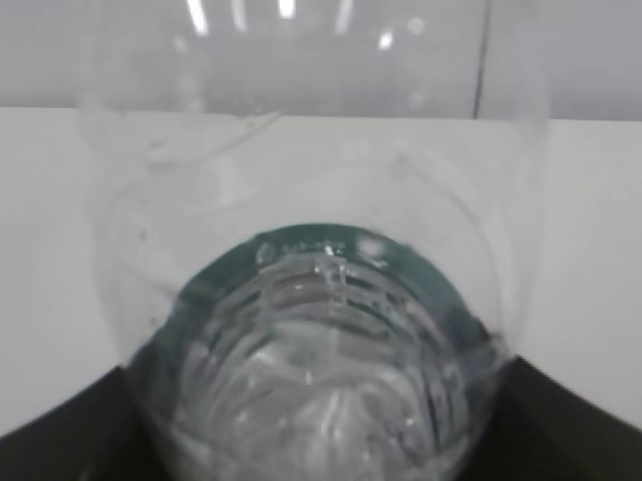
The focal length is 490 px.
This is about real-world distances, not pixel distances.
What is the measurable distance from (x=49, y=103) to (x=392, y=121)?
0.258m

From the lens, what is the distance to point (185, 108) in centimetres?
34.8

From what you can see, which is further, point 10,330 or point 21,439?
point 10,330

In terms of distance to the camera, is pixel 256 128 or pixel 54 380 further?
pixel 256 128

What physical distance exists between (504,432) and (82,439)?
2.31 inches

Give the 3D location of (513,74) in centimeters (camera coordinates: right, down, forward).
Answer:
(11.9, -9.3, 31.2)

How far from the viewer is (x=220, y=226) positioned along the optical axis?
0.794 ft

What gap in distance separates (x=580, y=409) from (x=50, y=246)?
0.238m

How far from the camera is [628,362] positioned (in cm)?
16.8

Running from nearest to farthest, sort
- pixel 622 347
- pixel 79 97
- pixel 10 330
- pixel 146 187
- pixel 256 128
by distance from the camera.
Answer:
pixel 622 347, pixel 10 330, pixel 146 187, pixel 256 128, pixel 79 97

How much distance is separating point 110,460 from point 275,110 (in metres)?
0.301

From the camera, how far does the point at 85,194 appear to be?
27.2 cm

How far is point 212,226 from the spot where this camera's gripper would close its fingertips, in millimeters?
135

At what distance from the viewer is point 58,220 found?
255mm

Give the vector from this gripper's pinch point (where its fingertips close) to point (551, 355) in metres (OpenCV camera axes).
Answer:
(0.080, 0.021, 0.051)

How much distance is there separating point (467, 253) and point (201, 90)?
0.727 ft

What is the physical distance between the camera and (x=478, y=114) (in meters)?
0.325

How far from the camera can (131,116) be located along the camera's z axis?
0.345m

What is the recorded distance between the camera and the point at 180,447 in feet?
0.299

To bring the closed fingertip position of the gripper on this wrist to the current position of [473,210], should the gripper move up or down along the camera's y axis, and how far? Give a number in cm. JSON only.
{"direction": "up", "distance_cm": 3.1}

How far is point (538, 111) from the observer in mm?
312

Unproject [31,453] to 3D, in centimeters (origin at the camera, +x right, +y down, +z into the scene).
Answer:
(-3.7, 2.9, 6.3)

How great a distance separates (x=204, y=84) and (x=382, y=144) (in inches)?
5.36

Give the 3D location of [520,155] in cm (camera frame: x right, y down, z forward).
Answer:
(10.8, -3.6, 27.1)

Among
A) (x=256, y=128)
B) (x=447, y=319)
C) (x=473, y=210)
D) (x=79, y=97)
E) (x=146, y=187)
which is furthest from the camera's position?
(x=79, y=97)

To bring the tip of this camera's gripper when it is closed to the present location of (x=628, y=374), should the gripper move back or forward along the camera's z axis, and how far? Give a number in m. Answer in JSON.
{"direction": "forward", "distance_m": 0.043}
